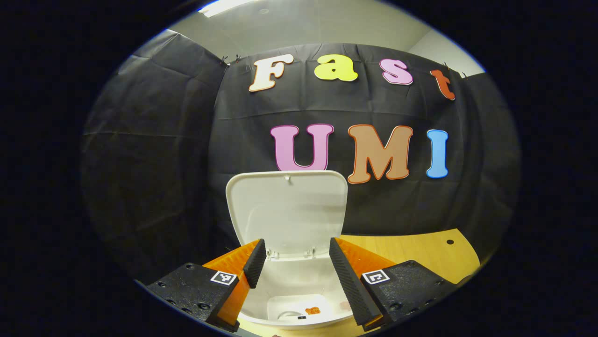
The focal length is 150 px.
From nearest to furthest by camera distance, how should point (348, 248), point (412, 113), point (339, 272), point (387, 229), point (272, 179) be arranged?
1. point (339, 272)
2. point (348, 248)
3. point (272, 179)
4. point (412, 113)
5. point (387, 229)

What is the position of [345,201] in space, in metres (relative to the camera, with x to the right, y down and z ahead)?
(0.073, 0.055, 0.221)

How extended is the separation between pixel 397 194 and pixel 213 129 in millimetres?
1099

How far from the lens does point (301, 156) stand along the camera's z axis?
2.281 ft

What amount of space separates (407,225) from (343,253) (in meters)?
0.824

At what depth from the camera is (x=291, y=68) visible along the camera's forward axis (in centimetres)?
64.7

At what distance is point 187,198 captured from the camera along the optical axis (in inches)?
21.93

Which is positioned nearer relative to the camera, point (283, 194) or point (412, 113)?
point (283, 194)

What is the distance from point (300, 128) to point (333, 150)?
19.9 centimetres

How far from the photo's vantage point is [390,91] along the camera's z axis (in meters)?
0.539

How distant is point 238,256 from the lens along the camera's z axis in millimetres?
96

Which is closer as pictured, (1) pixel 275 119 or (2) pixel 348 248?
(2) pixel 348 248

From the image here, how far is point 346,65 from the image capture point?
57.4cm

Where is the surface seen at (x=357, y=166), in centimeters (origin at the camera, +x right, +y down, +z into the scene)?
(26.4, -2.0, 62.9)

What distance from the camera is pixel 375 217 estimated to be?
2.157ft

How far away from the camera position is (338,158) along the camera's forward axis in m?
0.651

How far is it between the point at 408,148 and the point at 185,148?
3.498ft

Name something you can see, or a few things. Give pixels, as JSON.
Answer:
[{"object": "white plastic desktop bin", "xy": [299, 304]}]
